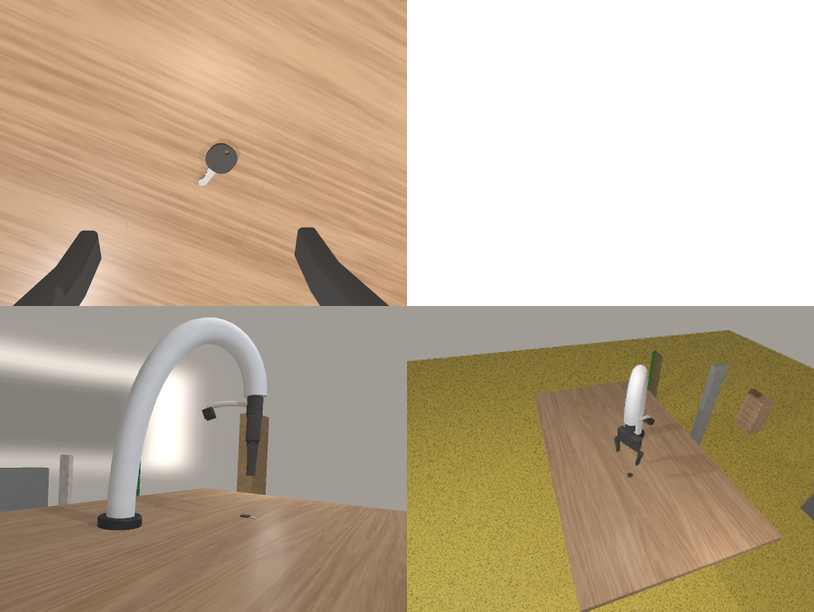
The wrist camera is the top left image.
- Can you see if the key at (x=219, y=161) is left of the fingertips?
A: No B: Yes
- A
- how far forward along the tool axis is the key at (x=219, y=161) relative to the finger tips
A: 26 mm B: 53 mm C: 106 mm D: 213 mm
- C
